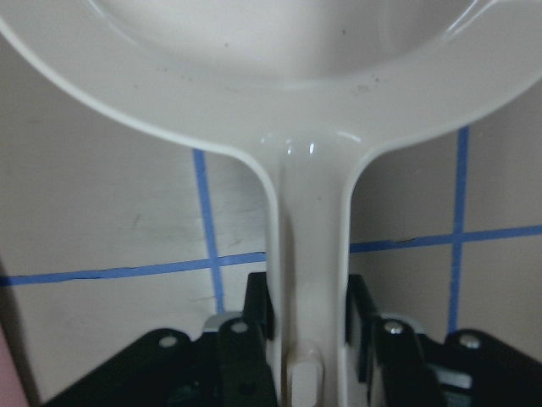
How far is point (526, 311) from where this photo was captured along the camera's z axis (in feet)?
1.344

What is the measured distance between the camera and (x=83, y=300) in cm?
40.5

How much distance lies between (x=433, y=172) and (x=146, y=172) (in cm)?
26.6

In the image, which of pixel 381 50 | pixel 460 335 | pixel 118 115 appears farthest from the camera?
pixel 381 50

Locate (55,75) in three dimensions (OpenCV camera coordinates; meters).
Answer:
(-0.072, -0.041, 0.127)

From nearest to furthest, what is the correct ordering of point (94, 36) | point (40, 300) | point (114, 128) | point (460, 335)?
1. point (460, 335)
2. point (94, 36)
3. point (114, 128)
4. point (40, 300)

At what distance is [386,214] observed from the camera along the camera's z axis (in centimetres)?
37.9

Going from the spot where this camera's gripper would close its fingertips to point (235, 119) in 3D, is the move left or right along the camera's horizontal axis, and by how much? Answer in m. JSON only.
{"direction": "left", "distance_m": 0.029}

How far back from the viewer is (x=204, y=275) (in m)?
0.397

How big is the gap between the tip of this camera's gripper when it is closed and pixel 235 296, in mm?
257

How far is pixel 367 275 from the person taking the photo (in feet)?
1.303

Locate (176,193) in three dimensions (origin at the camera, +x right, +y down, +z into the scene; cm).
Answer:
(-9.5, -0.8, 37.3)

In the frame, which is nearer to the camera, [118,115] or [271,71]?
[118,115]

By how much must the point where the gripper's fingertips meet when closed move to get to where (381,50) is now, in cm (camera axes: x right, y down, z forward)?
(3.5, -10.7, 1.8)

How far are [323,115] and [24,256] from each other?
14.33 inches

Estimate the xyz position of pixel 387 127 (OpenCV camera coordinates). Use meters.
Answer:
(0.041, -0.028, 0.147)

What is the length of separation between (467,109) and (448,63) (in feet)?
0.114

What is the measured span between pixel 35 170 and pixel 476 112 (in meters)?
0.374

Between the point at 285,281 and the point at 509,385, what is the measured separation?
0.080 meters

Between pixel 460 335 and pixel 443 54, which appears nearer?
pixel 460 335

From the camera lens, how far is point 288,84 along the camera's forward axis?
183 millimetres

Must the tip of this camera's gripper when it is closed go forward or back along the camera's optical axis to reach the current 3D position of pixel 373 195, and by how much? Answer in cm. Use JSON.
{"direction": "forward", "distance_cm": 21.4}

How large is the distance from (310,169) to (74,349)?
1.292 feet

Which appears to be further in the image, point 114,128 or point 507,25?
point 114,128

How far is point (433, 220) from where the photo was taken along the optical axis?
38.1 centimetres

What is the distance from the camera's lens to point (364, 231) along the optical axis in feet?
1.259

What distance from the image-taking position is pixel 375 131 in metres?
0.148
